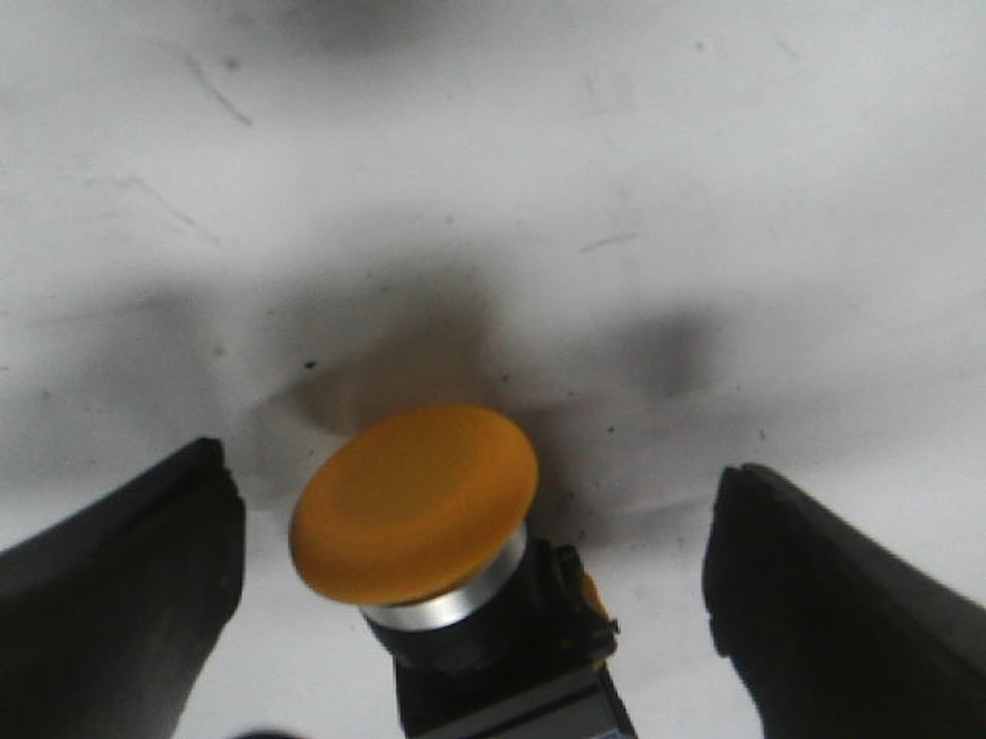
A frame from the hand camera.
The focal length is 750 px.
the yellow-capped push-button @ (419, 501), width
1.5 in
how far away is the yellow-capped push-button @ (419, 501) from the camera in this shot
4.2 in
